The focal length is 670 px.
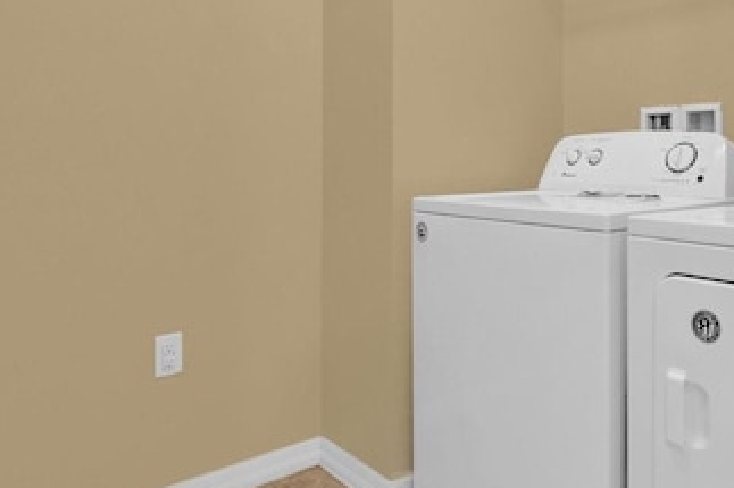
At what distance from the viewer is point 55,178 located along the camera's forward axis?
5.56 ft

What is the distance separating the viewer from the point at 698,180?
146cm

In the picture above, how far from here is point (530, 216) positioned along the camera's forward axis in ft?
4.32

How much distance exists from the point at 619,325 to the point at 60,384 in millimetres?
1278

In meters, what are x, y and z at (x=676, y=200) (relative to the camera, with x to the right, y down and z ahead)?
(0.71, -0.09, 1.44)

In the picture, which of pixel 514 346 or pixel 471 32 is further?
pixel 471 32

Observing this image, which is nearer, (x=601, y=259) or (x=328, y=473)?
(x=601, y=259)

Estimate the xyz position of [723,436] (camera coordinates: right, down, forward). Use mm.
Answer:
(538, 293, 977)

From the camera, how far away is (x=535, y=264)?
4.33ft

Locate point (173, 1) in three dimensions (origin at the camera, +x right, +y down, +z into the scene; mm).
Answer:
(-475, -620, 1764)

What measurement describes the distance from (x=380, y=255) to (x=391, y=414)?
1.35ft

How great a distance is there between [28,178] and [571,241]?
47.4 inches

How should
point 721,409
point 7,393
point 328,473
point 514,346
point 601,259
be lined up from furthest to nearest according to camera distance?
point 328,473 > point 7,393 > point 514,346 > point 601,259 > point 721,409

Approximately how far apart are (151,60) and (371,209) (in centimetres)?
66

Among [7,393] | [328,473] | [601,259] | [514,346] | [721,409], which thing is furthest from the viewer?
[328,473]

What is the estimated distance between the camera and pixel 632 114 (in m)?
1.87

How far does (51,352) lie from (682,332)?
139 centimetres

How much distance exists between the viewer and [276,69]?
193 centimetres

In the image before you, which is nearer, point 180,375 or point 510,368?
point 510,368

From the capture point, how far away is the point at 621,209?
122cm

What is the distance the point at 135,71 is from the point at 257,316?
720 millimetres

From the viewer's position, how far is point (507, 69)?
1.93 m

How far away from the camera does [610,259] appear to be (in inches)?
45.6
